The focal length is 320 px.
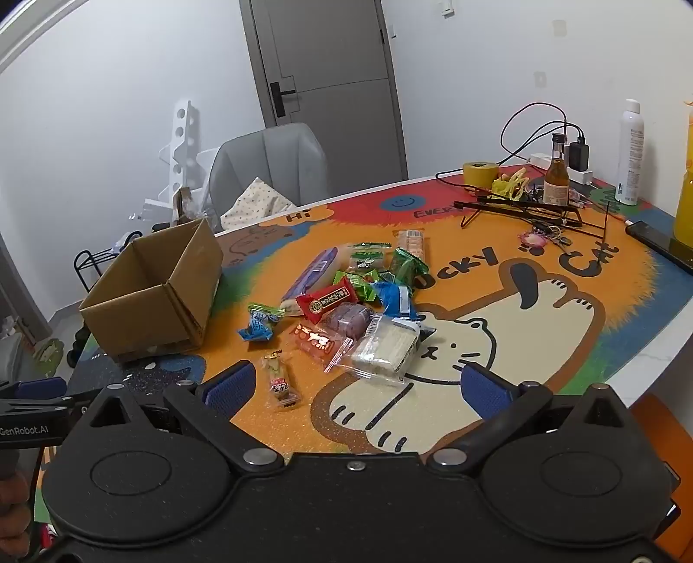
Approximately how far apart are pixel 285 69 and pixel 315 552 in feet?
7.162

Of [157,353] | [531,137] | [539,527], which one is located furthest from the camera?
[531,137]

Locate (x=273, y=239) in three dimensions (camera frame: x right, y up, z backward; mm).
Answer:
(-157, 88, -600)

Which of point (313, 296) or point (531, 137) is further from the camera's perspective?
point (531, 137)

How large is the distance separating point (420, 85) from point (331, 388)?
69.96 inches

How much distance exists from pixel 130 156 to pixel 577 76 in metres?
2.363

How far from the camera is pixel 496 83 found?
3.115 feet

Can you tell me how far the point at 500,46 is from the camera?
83.0 centimetres

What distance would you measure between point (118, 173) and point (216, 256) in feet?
6.439

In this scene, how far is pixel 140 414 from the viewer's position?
6.3 cm

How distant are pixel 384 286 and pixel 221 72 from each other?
1.986 meters

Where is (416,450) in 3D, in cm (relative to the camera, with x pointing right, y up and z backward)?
(4.7, -12.8, -22.5)

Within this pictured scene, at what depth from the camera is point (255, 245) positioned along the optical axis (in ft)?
1.948

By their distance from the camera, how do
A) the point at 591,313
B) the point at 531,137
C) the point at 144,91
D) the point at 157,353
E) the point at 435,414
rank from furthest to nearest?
the point at 144,91 > the point at 531,137 > the point at 157,353 > the point at 591,313 > the point at 435,414

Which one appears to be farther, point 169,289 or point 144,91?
point 144,91

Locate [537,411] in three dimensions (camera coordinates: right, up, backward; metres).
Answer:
(0.047, -0.032, -0.070)

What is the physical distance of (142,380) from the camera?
0.331 meters

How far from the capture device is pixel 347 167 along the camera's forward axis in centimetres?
211.6

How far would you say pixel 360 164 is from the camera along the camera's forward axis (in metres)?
2.124

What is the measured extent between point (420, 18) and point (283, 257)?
1.547 meters

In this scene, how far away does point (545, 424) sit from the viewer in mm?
75

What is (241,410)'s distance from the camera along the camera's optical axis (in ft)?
0.924

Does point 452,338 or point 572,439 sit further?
point 452,338
